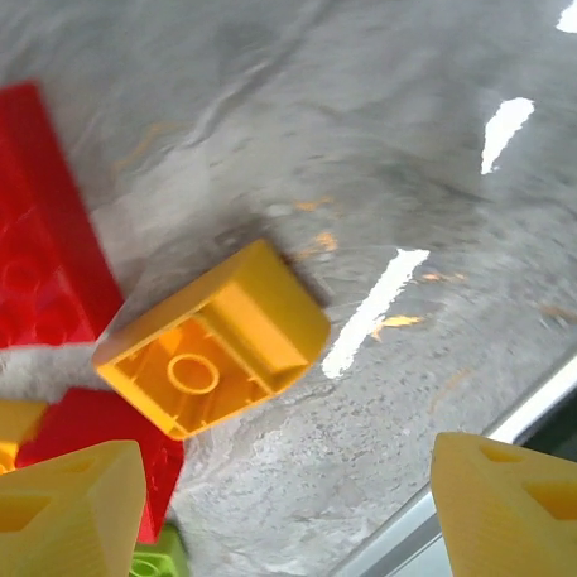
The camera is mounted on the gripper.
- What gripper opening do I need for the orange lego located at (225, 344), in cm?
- 3.5 centimeters
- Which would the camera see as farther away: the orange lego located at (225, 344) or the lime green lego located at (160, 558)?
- The lime green lego
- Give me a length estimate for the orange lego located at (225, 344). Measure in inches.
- 2.3 inches
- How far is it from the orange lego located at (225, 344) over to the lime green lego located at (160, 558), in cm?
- 12.5 centimeters
